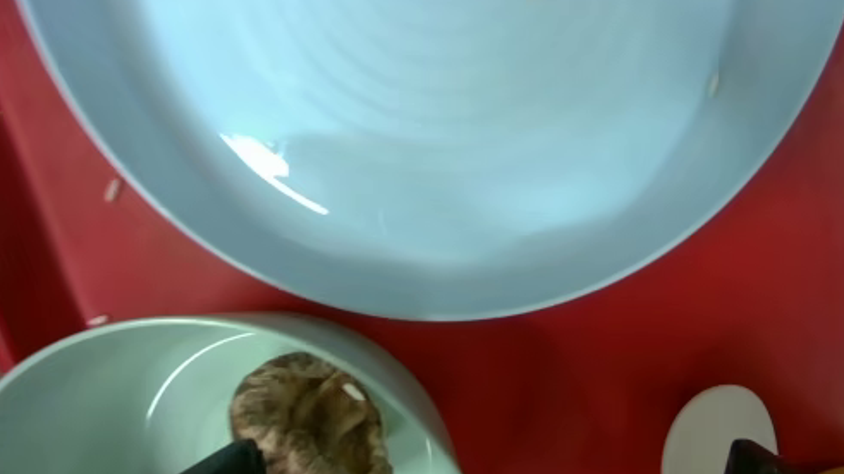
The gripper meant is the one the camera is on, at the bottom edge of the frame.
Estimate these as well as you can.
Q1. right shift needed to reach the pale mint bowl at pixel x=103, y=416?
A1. no

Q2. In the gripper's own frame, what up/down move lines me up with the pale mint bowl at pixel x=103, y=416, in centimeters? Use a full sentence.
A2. The gripper's vertical error to the pale mint bowl at pixel x=103, y=416, expressed in its own frame, is 2.8cm down.

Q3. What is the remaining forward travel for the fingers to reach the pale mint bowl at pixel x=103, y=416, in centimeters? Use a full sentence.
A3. The pale mint bowl at pixel x=103, y=416 lies ahead of the gripper tips, along the gripper axis, by 4.6cm.

